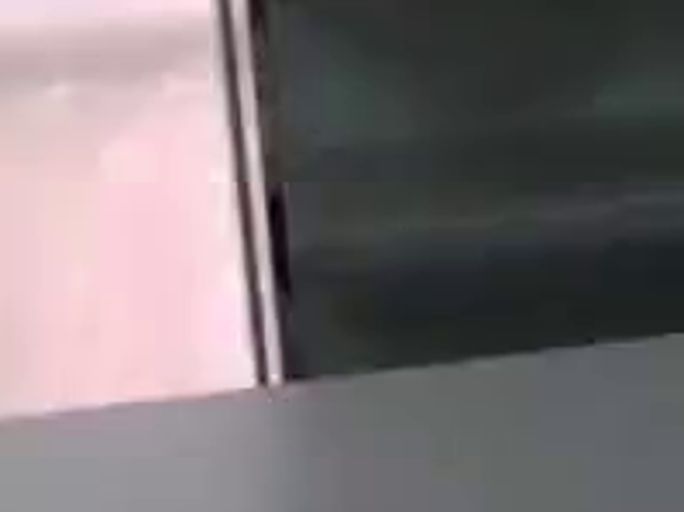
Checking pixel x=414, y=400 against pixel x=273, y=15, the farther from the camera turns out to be pixel x=273, y=15.
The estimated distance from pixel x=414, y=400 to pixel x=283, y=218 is 0.5 m.
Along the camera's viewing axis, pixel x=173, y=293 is 1.7 m out.
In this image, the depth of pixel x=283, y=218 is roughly 1.0 m.
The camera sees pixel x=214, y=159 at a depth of 1.7 m.
